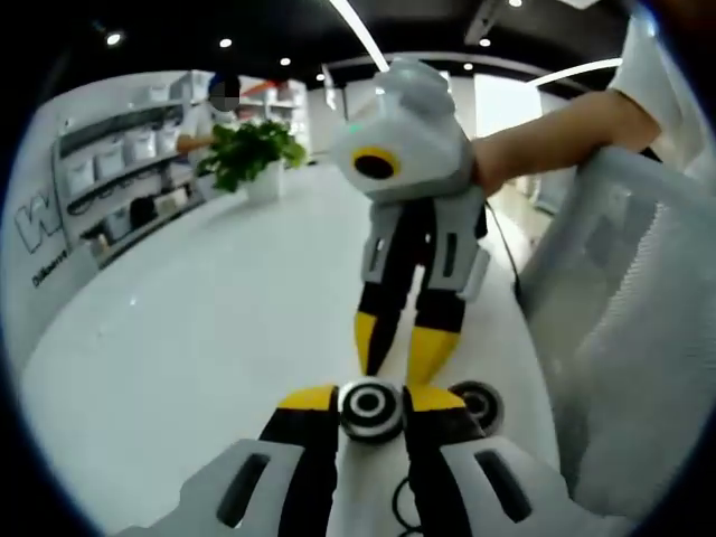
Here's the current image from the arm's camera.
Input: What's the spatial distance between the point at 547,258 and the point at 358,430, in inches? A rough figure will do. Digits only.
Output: 9
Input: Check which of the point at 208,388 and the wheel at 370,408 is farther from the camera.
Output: point at 208,388
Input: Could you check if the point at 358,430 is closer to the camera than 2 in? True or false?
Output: false
